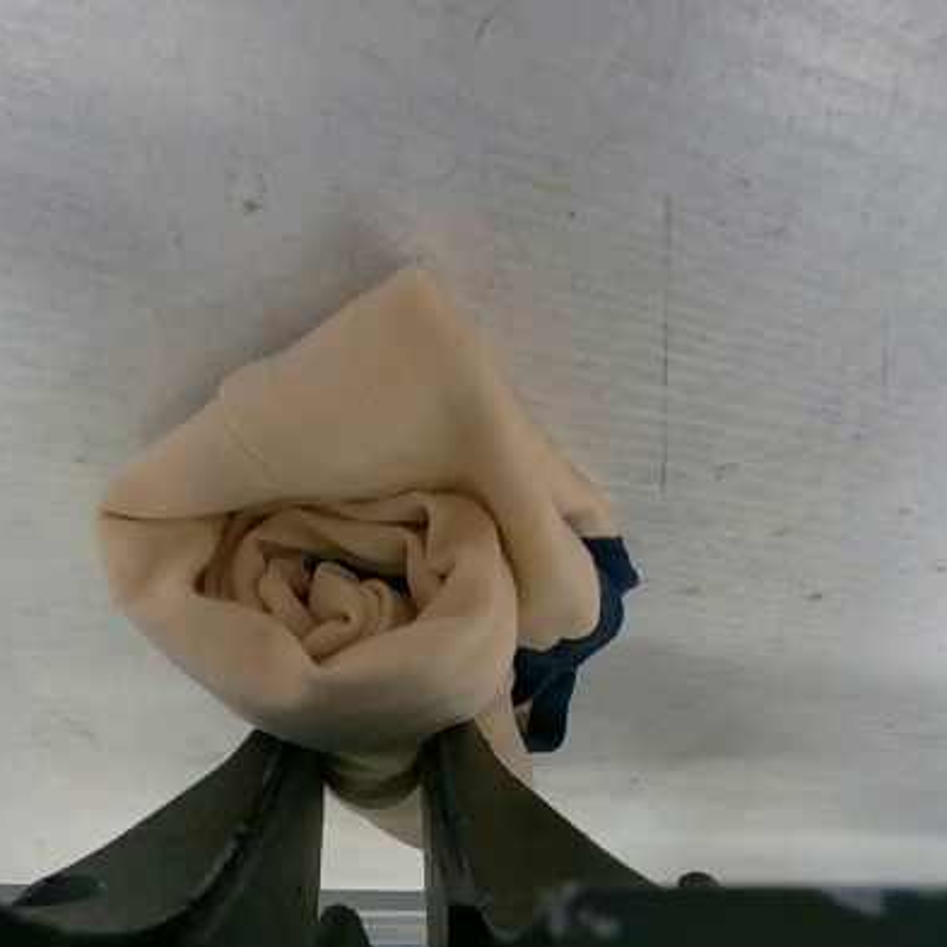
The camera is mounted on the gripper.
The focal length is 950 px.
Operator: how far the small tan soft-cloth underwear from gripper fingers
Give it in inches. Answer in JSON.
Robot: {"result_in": 1.5}
